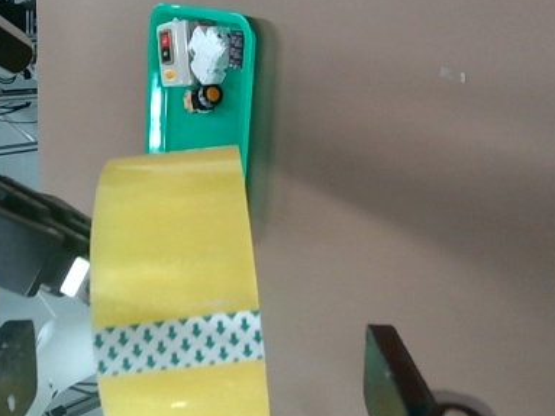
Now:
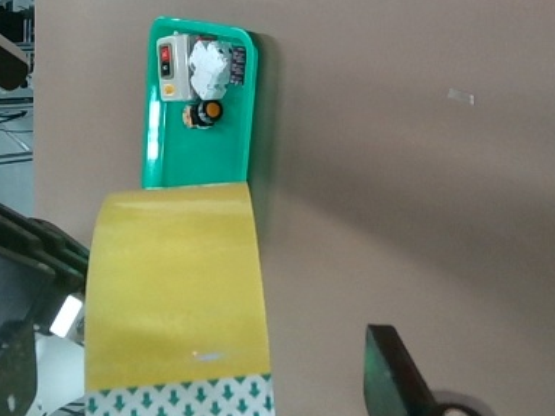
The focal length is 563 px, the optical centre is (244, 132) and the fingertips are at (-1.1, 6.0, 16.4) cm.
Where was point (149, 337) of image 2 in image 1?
[147, 280]
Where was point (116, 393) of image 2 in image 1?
[120, 330]
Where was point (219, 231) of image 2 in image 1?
[213, 188]
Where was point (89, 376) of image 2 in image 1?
[95, 316]
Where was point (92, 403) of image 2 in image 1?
[98, 339]
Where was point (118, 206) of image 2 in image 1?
[118, 168]
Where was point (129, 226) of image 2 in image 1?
[129, 186]
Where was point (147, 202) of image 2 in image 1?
[145, 164]
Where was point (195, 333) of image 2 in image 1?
[191, 276]
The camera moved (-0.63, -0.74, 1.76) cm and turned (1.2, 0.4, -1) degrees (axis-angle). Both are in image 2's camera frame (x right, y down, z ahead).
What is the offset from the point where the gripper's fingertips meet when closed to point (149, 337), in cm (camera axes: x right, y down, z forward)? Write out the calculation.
Same point in image 1: (147, 280)
Lens distortion: small
Without the rotation = (147, 280) rotated by (-1.2, -0.4, 1) degrees = (140, 291)
Parallax in y = 291 - 337 = -46 px
Pixels from centre = 291 - 132 = 159 px
Depth = (focal length · move down - pixels from centre · move ahead) / parallax = (563 · (-0.74) - 159 · 1.76) / (-46) = (-416.62 - 279.84) / (-46) = -696.46 / (-46) = 15.1 cm
Right of the camera = (x - centre x) · depth / focal length = (149 - 244) · 15.1 / 563 = -2.5 cm
Down from the camera = (y - centre y) · depth / focal length = (337 - 132) · 15.1 / 563 = 5.5 cm
Offset = (right, down, depth) - fingertips = (-2.5, 5.5, 15.1) - (-1.1, 6.0, 16.4) = (-1.4, -0.5, -1.3) cm
Would closing now pinch that exact spot? yes
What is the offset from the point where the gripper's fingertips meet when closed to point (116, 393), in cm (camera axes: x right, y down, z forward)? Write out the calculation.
Same point in image 1: (120, 330)
Lens distortion: small
Without the rotation = (120, 330) rotated by (-1.2, -0.4, 1) degrees = (111, 341)
Parallax in y = 341 - 393 = -52 px
Pixels from centre = 341 - 132 = 209 px
Depth = (focal length · move down - pixels from centre · move ahead) / parallax = (563 · (-0.74) - 209 · 1.76) / (-52) = (-416.62 - 367.84) / (-52) = -784.46 / (-52) = 15.1 cm
Right of the camera = (x - centre x) · depth / focal length = (116 - 244) · 15.1 / 563 = -3.4 cm
Down from the camera = (y - centre y) · depth / focal length = (393 - 132) · 15.1 / 563 = 7.0 cm
Offset = (right, down, depth) - fingertips = (-3.4, 7.0, 15.1) - (-1.1, 6.0, 16.4) = (-2.3, 1.0, -1.3) cm
Would closing now pinch that exact spot? maybe
